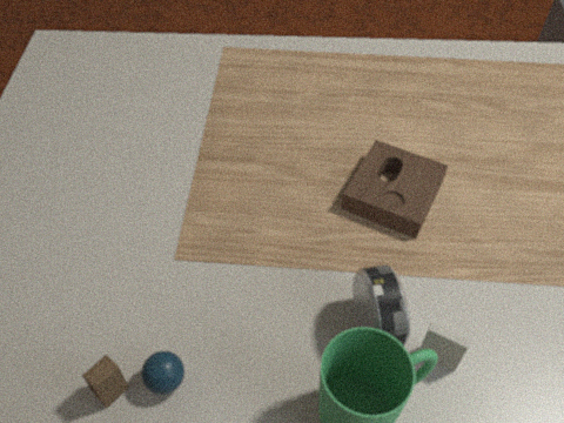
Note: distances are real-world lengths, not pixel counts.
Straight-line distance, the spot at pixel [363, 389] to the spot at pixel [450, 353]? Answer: 93mm
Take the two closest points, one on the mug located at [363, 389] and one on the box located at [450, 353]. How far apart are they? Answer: 28mm
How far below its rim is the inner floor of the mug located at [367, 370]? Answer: 96mm
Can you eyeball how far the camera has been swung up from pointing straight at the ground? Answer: 39 deg
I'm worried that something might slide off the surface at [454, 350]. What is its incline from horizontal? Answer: 90 deg
